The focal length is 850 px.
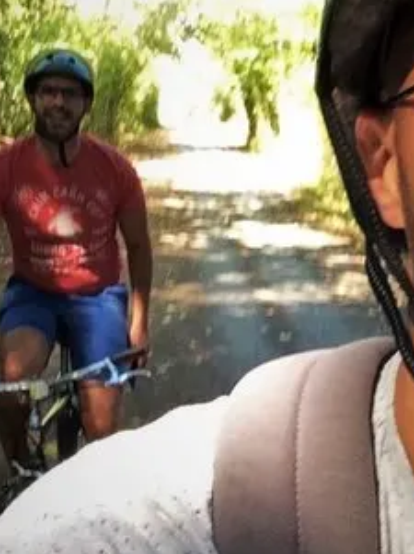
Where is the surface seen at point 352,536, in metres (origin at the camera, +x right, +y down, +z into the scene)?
(0.20, 0.35, 1.18)

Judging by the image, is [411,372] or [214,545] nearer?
[214,545]

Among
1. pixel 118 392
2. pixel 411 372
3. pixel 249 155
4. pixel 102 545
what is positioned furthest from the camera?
pixel 249 155

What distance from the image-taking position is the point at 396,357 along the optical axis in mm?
1604

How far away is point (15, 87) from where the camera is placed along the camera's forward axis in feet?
44.6

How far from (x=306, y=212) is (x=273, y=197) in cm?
258

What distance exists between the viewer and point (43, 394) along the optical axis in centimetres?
337

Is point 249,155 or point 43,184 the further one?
point 249,155

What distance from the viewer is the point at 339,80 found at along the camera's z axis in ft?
5.79

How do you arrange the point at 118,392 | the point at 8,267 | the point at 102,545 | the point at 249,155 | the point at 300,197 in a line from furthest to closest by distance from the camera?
1. the point at 249,155
2. the point at 300,197
3. the point at 8,267
4. the point at 118,392
5. the point at 102,545

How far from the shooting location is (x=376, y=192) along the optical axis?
5.39ft

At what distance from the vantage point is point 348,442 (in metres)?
1.28

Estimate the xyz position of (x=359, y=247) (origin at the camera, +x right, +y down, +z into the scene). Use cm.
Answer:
(213, -41, 1177)

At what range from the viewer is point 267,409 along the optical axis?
130 cm

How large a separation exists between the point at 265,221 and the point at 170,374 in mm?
7995

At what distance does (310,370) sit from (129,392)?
5189mm

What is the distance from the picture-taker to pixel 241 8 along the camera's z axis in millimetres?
22244

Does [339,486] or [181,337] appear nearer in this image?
[339,486]

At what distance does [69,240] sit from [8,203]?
302mm

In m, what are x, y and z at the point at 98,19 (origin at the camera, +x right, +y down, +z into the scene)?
(-2.94, -7.01, 23.19)

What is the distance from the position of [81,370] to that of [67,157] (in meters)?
0.97

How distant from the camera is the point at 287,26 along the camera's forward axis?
18.8 meters

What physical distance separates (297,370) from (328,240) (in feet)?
37.2
